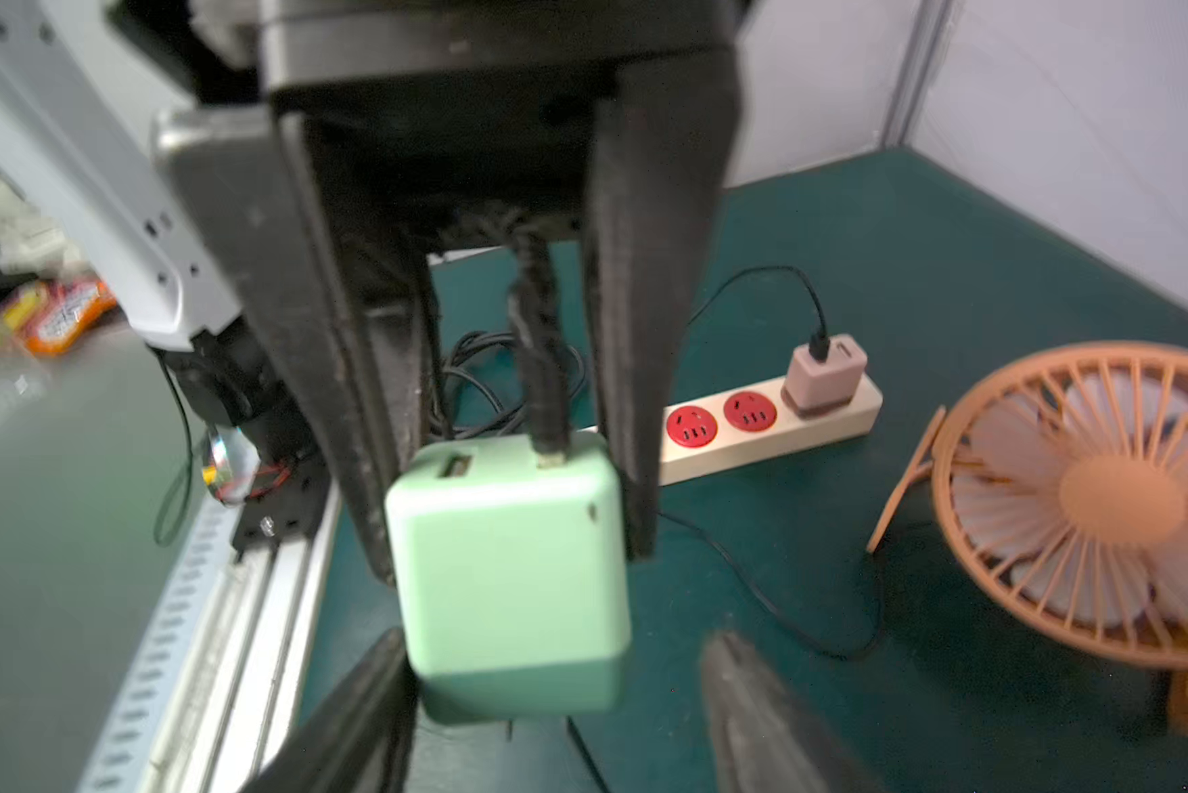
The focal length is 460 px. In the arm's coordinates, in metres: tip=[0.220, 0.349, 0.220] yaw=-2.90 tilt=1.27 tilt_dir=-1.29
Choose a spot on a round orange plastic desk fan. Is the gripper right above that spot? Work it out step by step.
Round orange plastic desk fan: at (1055, 469)
Where the gripper would land: (554, 657)
Error right in the image ≈ 0.237 m
Error up in the image ≈ 0.108 m
Image right, in the arm's axes = (cos(yaw), sin(yaw)) = (cos(-2.90), sin(-2.90)) = (-0.971, -0.239)
Image up, in the arm's axes = (-sin(yaw), cos(yaw)) = (0.239, -0.971)
Move = error right × image right + error up × image up = 0.237 × (-0.971, -0.239) + 0.108 × (0.239, -0.971) = (-0.204, -0.162) m
Target = tip + move = (0.220, 0.349) + (-0.204, -0.162) = (0.016, 0.187) m
Distance to move = √((-0.204)² + (-0.162)²) = 0.260 m
Lined up (within 0.02 m)? 0.260 ≥ 0.02, so no
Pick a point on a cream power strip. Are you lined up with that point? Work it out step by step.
Cream power strip: at (725, 430)
Where the gripper would land: (554, 657)
Error right in the image ≈ 0.109 m
Error up in the image ≈ 0.202 m
Image right, in the arm's axes = (cos(yaw), sin(yaw)) = (cos(-2.90), sin(-2.90)) = (-0.971, -0.239)
Image up, in the arm's axes = (-sin(yaw), cos(yaw)) = (0.239, -0.971)
Move = error right × image right + error up × image up = 0.109 × (-0.971, -0.239) + 0.202 × (0.239, -0.971) = (-0.058, -0.222) m
Target = tip + move = (0.220, 0.349) + (-0.058, -0.222) = (0.162, 0.127) m
Distance to move = √((-0.058)² + (-0.222)²) = 0.229 m
Lined up (within 0.02 m)? 0.229 ≥ 0.02, so no
